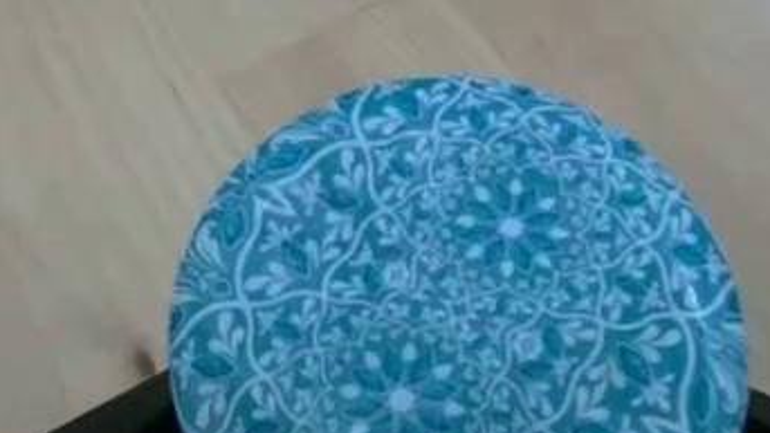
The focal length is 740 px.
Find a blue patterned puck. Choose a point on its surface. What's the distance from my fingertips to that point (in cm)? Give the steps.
Where the fingertips would meet: at (429, 391), depth ≈ 10.9 cm
Blue patterned puck: at (454, 353), depth ≈ 7.0 cm
Forward = object depth - fingertip depth = 7.0 - 10.9 = -3.9 cm
Right of the fingertips ≈ -0.1 cm
Down from the fingertips ≈ -1.0 cm
Total distance = √(forward² + right² + down²) = √((-3.9)² + (-0.1)² + (-1.0)²) = 4.0 cm
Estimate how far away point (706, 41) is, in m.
0.137
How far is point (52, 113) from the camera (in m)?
0.127
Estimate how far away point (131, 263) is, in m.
0.117
